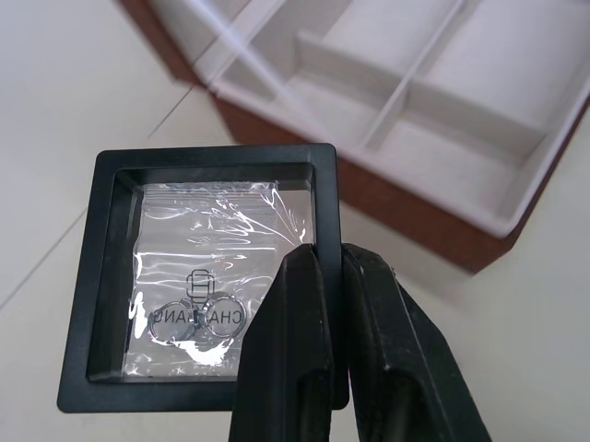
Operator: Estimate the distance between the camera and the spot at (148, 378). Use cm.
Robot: 9.2 centimeters.
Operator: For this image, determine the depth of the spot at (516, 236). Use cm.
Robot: 15.2 centimeters.
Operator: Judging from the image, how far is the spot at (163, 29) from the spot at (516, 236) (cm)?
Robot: 18.6 centimeters.
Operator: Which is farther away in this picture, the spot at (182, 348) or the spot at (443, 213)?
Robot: The spot at (443, 213).
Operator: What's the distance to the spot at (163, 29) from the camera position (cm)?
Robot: 17.4 centimeters.
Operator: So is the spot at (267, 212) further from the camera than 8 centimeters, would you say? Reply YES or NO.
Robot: YES.
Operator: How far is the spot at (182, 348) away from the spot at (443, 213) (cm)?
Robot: 11.6 centimeters.
